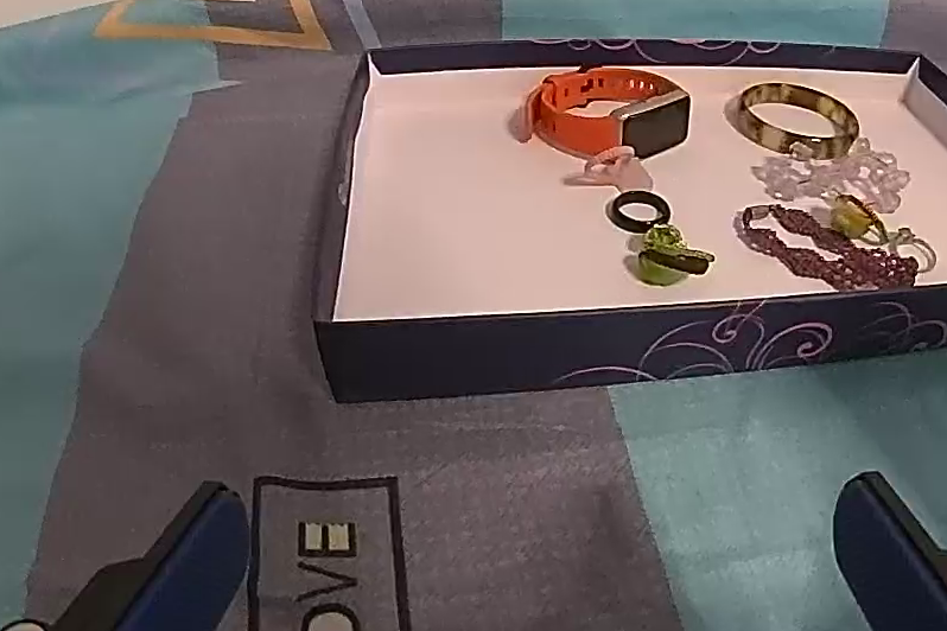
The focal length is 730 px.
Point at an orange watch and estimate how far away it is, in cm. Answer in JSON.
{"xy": [655, 114], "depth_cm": 29.3}
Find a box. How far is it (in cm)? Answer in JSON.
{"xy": [464, 269], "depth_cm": 24.6}
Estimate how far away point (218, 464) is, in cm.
18.3
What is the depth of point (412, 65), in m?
0.328
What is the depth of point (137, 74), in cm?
37.2
